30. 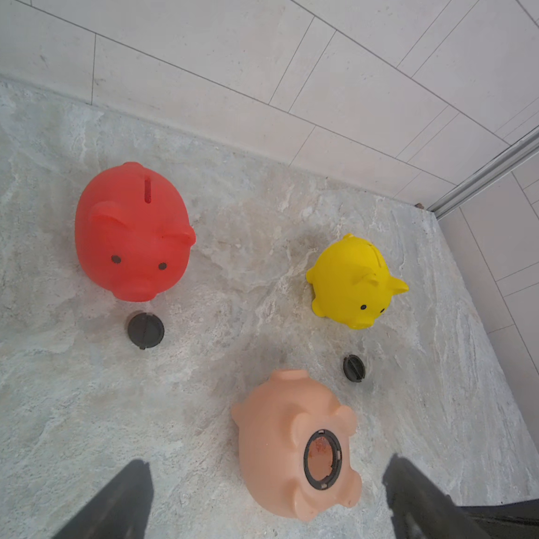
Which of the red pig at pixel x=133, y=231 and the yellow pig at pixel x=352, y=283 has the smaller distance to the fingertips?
The red pig.
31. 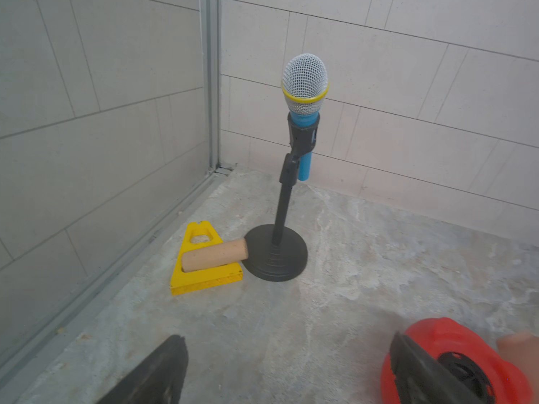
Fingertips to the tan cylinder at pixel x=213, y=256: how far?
25.6 cm.
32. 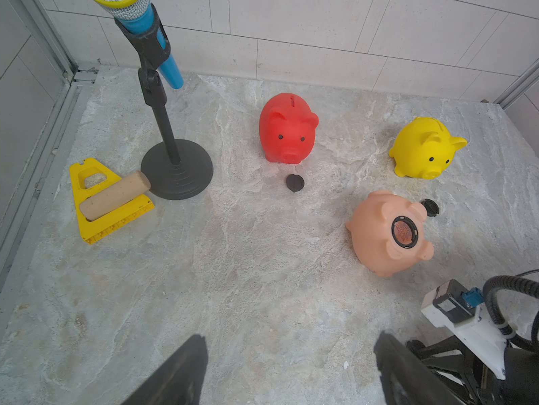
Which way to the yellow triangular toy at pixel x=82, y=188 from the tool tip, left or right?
Left.
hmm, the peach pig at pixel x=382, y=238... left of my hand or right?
Right.
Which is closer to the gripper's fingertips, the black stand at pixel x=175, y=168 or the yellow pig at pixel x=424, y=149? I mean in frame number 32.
The black stand.
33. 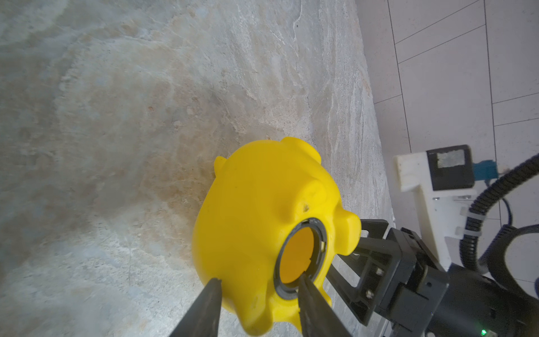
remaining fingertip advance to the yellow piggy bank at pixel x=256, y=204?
1.5 cm.
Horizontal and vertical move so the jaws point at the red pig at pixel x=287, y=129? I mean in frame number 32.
1.0 cm left, 3.6 cm up.
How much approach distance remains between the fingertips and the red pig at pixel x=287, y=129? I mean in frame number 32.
31.9 cm.
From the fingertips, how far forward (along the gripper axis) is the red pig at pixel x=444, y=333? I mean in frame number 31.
8.7 cm.
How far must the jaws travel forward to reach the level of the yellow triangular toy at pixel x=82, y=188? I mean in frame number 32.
25.4 cm.
